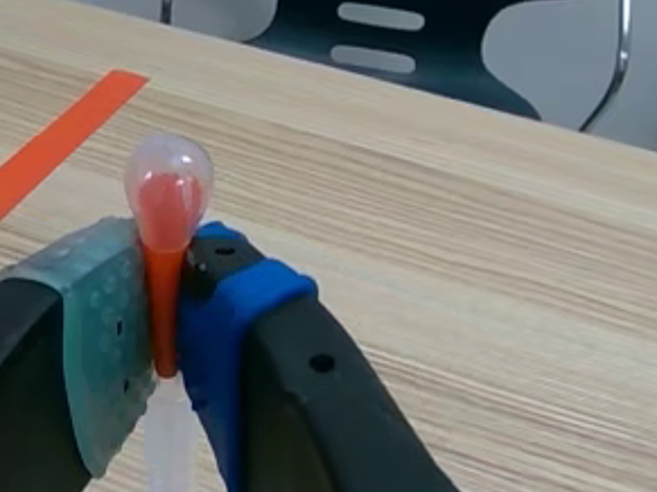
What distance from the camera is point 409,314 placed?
0.324 metres

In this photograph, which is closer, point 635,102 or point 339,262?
point 339,262

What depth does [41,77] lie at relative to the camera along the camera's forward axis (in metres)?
0.416

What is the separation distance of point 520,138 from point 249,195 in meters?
0.151

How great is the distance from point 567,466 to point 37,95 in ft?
0.913

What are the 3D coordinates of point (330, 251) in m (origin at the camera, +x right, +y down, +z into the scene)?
(0.000, 0.002, 0.346)

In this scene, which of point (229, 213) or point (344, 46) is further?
point (344, 46)

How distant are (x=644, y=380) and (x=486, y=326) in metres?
0.057

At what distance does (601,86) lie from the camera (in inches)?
49.85

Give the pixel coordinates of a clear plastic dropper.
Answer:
(163, 481)

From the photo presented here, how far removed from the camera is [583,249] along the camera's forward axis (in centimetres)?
37.7

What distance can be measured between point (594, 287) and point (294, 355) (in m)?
0.288

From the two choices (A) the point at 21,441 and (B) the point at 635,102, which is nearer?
(A) the point at 21,441

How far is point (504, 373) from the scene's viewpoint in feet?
1.012

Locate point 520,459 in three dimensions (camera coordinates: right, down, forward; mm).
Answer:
(59, 66, 279)

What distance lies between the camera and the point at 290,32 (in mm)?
1106

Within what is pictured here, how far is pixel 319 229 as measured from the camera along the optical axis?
356 millimetres

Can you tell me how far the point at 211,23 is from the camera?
1140 millimetres
